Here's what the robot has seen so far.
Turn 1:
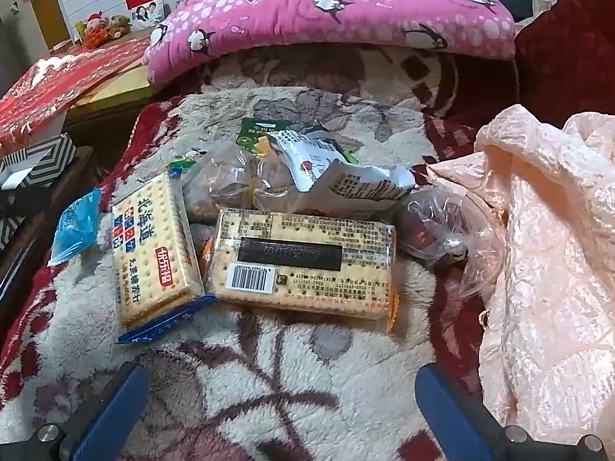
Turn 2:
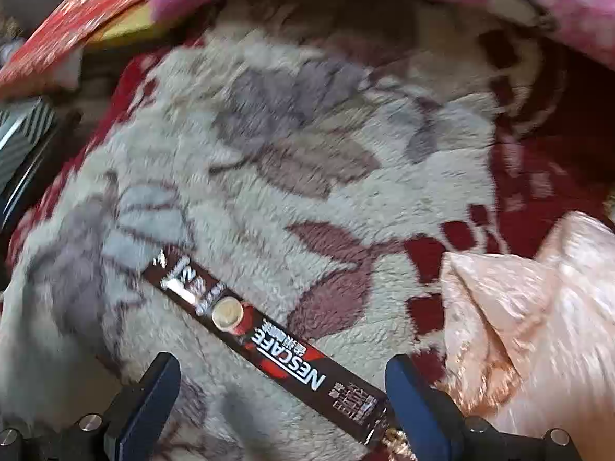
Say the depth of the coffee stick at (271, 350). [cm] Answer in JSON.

{"answer_cm": 14.9}

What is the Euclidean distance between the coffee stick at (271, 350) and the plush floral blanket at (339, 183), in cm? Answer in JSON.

{"answer_cm": 10.5}

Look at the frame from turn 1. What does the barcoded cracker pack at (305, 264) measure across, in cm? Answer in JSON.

{"answer_cm": 5.5}

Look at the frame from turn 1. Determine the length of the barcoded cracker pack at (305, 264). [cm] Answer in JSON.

{"answer_cm": 10.6}

